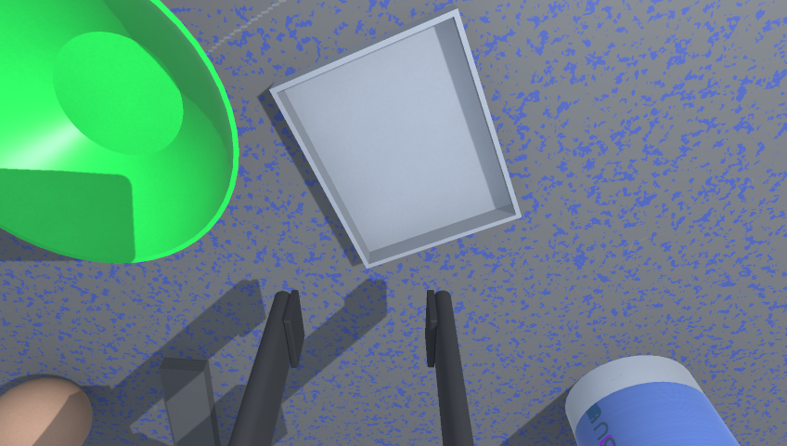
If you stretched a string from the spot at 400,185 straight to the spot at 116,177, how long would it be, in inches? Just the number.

3.8

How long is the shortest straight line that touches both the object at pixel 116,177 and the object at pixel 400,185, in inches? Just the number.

0.6

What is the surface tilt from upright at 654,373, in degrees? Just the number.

0

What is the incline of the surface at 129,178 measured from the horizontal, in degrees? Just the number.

45

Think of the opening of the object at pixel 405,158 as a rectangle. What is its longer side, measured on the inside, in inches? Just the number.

2.7

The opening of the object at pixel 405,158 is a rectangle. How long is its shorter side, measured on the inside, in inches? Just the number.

2.2

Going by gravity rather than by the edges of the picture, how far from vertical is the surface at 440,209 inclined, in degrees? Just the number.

90

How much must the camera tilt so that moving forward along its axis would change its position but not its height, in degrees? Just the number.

58

